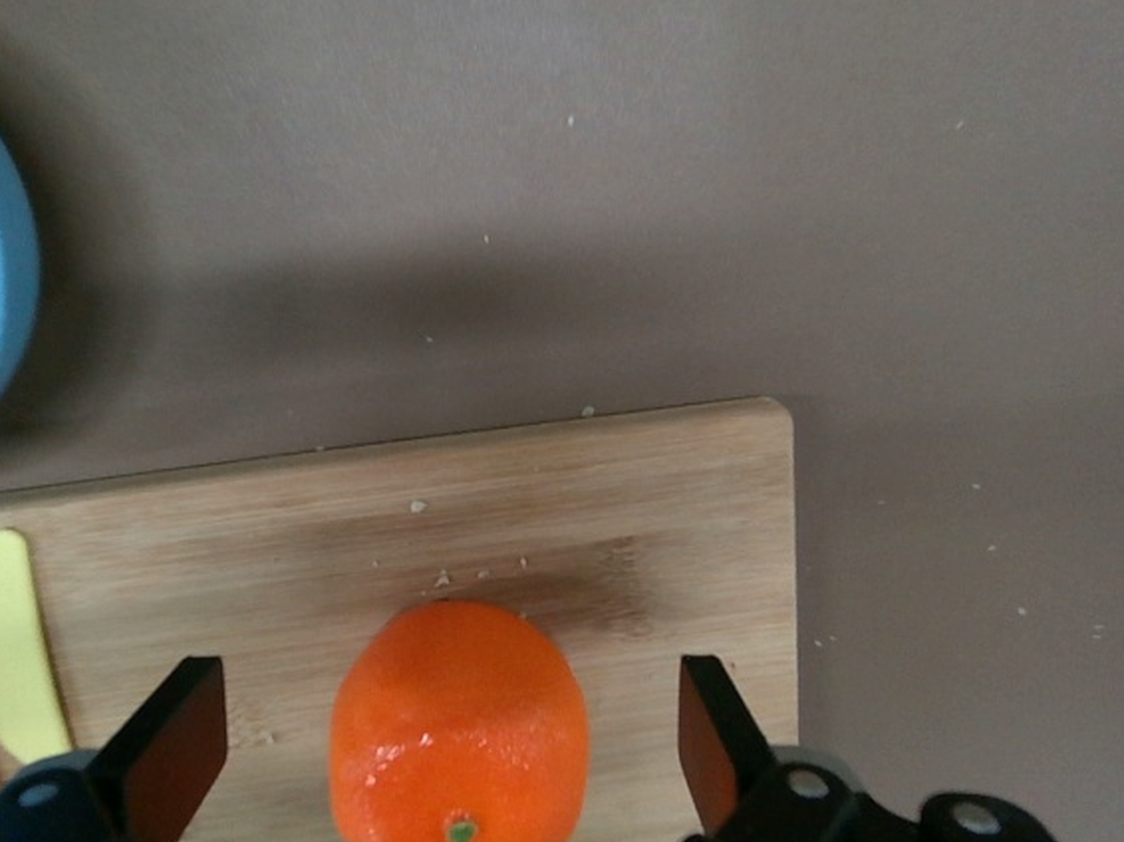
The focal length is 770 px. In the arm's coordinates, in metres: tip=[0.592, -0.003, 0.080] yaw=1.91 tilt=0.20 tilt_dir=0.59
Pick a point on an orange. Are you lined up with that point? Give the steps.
Orange: pixel (457, 723)
Going straight down, the gripper lands at: (456, 525)
Gap right in the image: about 0.000 m
Gap up in the image: about -0.028 m
Image right, in the arm's axes = (cos(yaw), sin(yaw)) = (cos(1.91), sin(1.91)) = (-0.333, 0.943)
Image up, in the arm's axes = (-sin(yaw), cos(yaw)) = (-0.943, -0.333)
Move = gap right * image right + gap up * image up = 0.000 * (-0.333, 0.943) + (-0.028) * (-0.943, -0.333) = (0.026, 0.009) m
Target = tip + move = (0.592, -0.003) + (0.026, 0.009) = (0.618, 0.006) m
Length of the move = sqrt(0.026^2 + 0.009^2) = 0.028 m
Lined up (within 0.02 m)? 0.028 >= 0.02, so no
